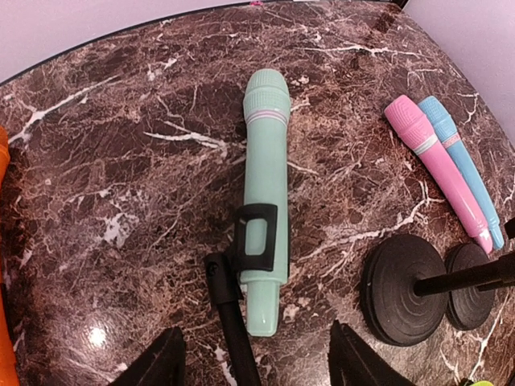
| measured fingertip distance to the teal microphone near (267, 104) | 18.9cm |
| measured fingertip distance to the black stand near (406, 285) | 19.3cm |
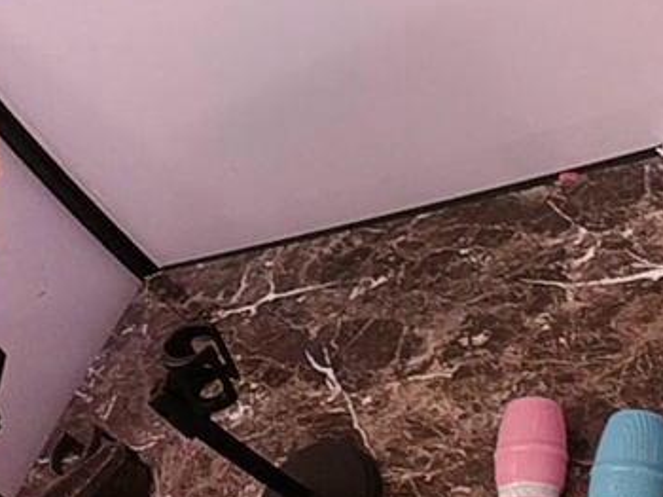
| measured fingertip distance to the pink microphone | 29.1cm |
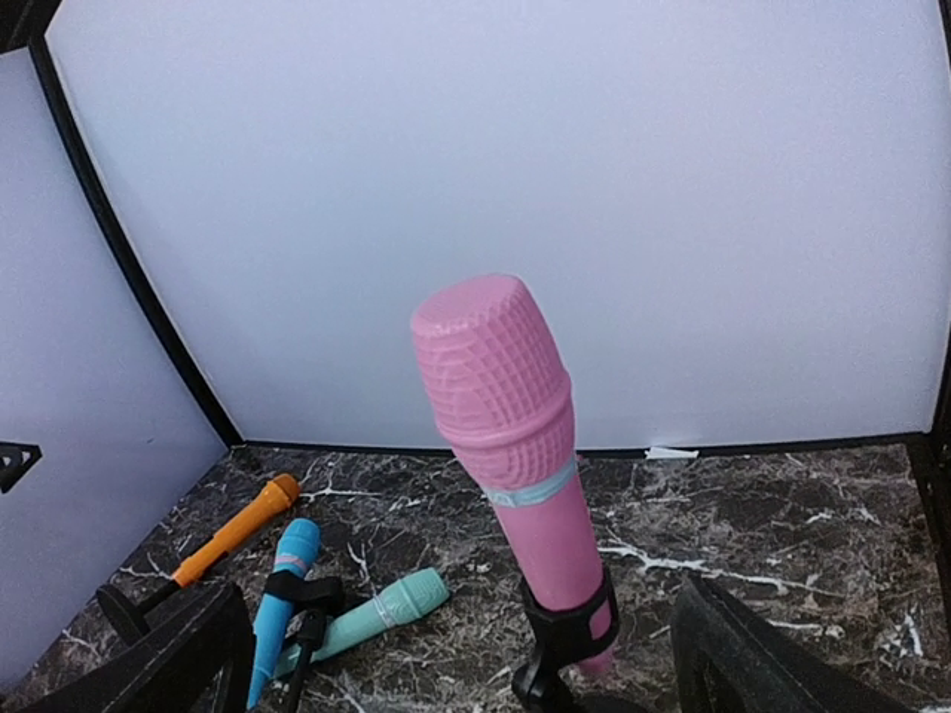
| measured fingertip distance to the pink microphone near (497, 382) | 6.5cm |
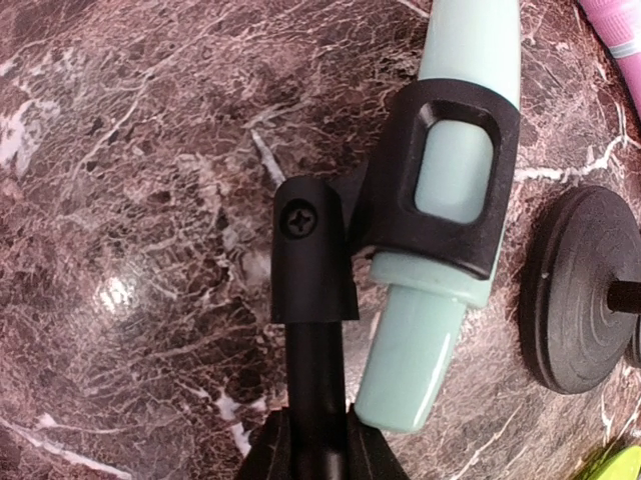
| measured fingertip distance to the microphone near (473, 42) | 11.5cm |
